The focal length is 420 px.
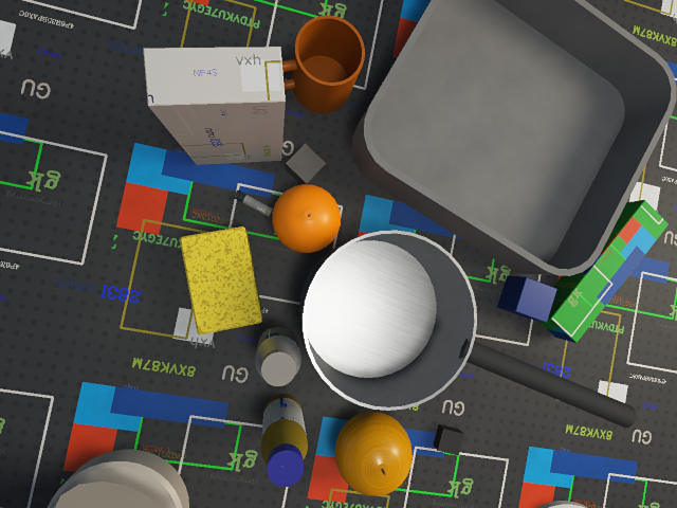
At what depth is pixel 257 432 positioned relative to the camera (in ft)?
1.550

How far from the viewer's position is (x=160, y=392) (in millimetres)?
458

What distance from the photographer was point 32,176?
0.442m

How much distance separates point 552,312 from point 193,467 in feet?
1.445

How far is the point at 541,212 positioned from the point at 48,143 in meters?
0.566

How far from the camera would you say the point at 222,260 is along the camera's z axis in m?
0.435

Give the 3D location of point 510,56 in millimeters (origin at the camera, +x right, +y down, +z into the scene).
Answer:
(212, -243, 521)

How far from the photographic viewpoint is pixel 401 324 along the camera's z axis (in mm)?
495

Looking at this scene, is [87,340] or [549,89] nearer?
[87,340]

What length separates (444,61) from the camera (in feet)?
1.668

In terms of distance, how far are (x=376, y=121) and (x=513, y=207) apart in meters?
0.199

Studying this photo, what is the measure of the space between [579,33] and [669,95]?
0.406ft

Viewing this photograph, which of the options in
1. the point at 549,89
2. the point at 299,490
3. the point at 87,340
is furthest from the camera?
the point at 549,89

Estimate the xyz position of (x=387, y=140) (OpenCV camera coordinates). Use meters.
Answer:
(0.058, -0.134, 0.496)

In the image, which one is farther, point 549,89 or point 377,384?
point 549,89

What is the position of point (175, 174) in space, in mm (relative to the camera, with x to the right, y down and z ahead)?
(-179, -87, 463)

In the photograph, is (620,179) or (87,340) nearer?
(87,340)

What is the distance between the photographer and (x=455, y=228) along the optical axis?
48.4 cm

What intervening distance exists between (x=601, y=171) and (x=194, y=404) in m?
0.561

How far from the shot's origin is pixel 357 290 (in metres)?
0.487

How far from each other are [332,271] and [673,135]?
48.7 cm

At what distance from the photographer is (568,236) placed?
52.1 cm

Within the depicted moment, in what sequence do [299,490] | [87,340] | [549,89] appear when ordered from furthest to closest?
[549,89] > [299,490] > [87,340]
